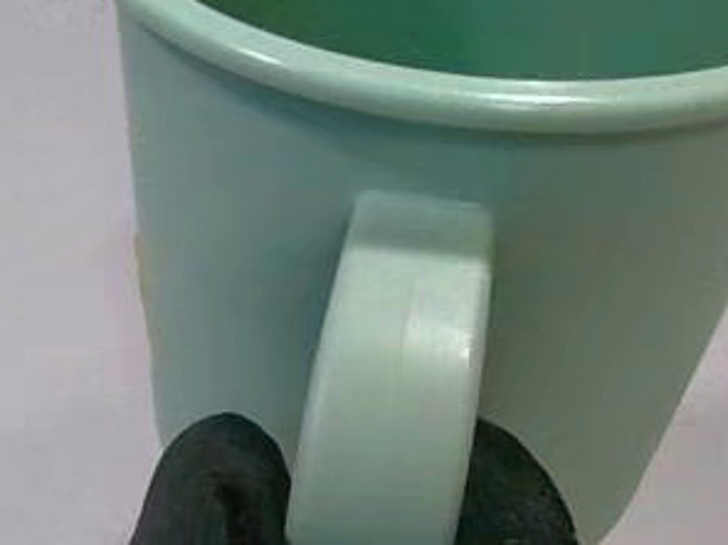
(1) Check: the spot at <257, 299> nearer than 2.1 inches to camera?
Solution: no
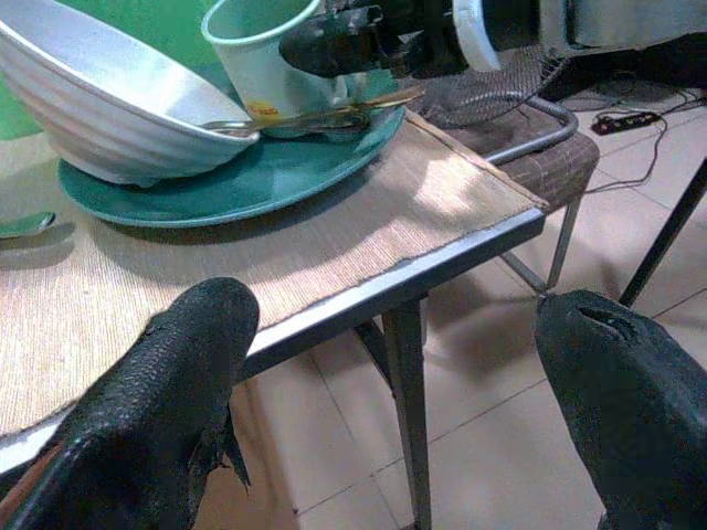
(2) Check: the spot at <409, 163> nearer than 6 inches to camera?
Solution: no
